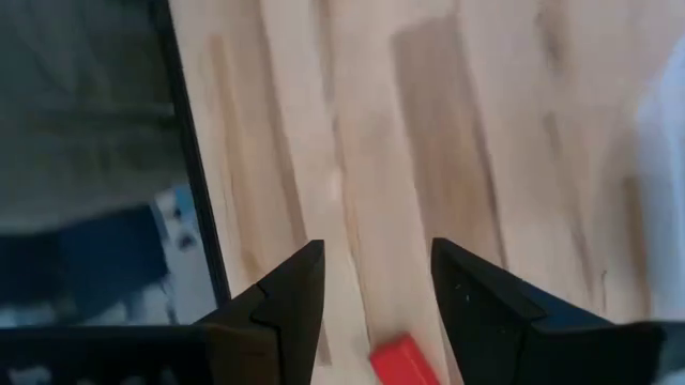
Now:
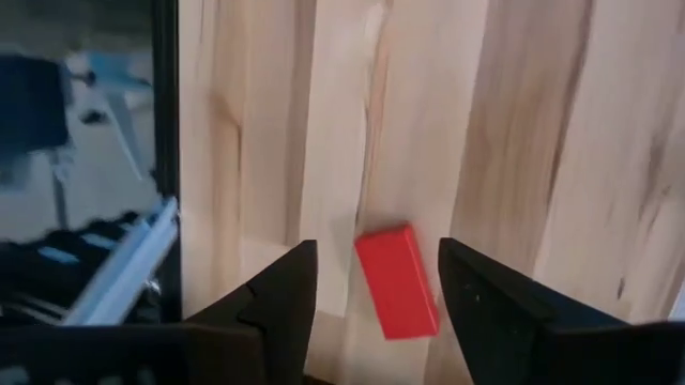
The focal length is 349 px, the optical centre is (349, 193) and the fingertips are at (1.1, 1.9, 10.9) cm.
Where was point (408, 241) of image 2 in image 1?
[409, 352]
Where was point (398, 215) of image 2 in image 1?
[398, 328]
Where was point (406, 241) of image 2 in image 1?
[408, 352]
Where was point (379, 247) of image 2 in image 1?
[390, 360]
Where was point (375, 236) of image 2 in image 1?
[385, 349]
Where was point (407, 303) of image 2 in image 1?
out of view
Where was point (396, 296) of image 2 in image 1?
out of view
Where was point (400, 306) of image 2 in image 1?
out of view
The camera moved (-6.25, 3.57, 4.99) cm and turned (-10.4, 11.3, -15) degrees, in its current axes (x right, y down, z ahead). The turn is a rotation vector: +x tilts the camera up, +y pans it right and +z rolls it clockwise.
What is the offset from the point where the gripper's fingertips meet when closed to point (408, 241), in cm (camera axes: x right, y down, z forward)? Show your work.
Same point in image 1: (409, 352)
Lens distortion: small
With the camera's turn undone = (409, 352) rotated by (10.4, -11.3, 15) degrees = (306, 281)
Parallax in x = 306 - 408 = -102 px
Pixels from centre = 306 - 349 = -43 px
Depth = (focal length × move right - pixels from centre × move ahead) / parallax = (349 × (-6.25) - (-43) × 4.99) / (-102) = (-2181.25 - (-214.57)) / (-102) = -1966.68 / (-102) = 19.3 cm
Right of the camera = (x - centre x) × depth / focal length = (408 - 349) × 19.3 / 349 = 3.3 cm
Down from the camera = (y - centre y) × depth / focal length = (241 - 193) × 19.3 / 349 = 2.7 cm
From the fingertips = (right, down, depth) - fingertips = (3.3, 2.7, 19.3) - (1.1, 1.9, 10.9) = (2.2, 0.8, 8.4) cm
Between the fingers? no
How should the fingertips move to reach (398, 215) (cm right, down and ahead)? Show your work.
Same point in image 1: (398, 328)
Lens distortion: small
With the camera's turn undone = (398, 328) rotated by (10.4, -11.3, 15) degrees = (302, 259)
Parallax in x = 302 - 398 = -96 px
Pixels from centre = 302 - 349 = -47 px
Depth = (focal length × move right - pixels from centre × move ahead) / parallax = (349 × (-6.25) - (-47) × 4.99) / (-96) = (-2181.25 - (-234.53)) / (-96) = -1946.72 / (-96) = 20.3 cm
Right of the camera = (x - centre x) × depth / focal length = (398 - 349) × 20.3 / 349 = 2.9 cm
Down from the camera = (y - centre y) × depth / focal length = (215 - 193) × 20.3 / 349 = 1.3 cm
From the fingertips = (right, down, depth) - fingertips = (2.9, 1.3, 20.3) - (1.1, 1.9, 10.9) = (1.8, -0.6, 9.4) cm
Between the fingers? no
